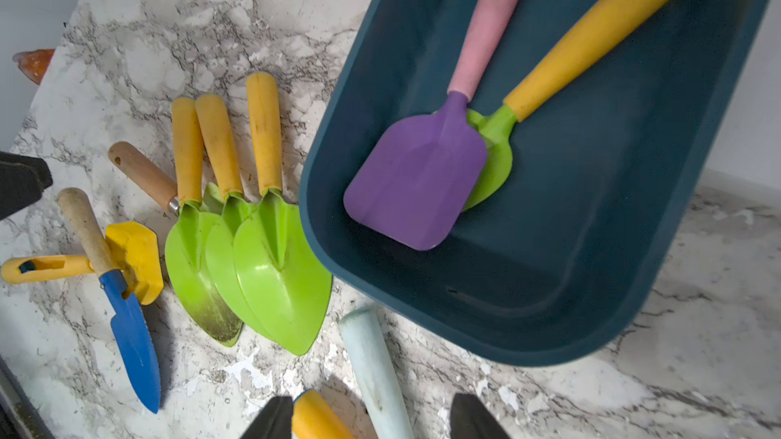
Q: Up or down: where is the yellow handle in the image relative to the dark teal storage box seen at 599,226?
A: Up
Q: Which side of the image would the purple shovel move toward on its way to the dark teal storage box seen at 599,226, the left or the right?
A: Right
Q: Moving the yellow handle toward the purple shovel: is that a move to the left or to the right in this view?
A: Left
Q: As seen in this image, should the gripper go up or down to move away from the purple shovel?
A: Down
